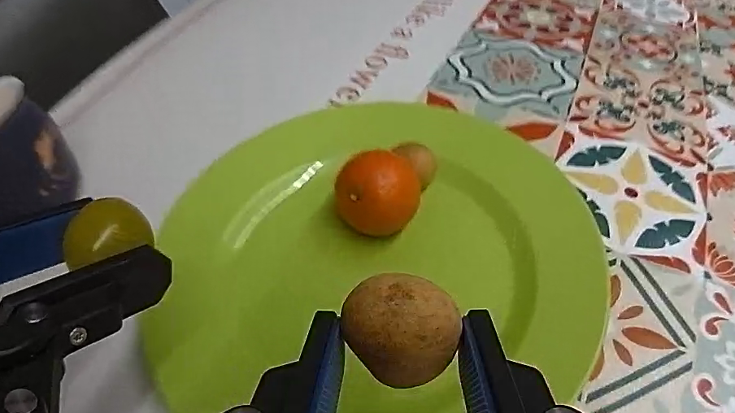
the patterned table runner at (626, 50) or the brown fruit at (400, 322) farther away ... The patterned table runner
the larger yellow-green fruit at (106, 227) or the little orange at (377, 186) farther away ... The little orange
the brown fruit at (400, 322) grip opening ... 0.024 m
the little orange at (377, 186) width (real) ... 0.040 m
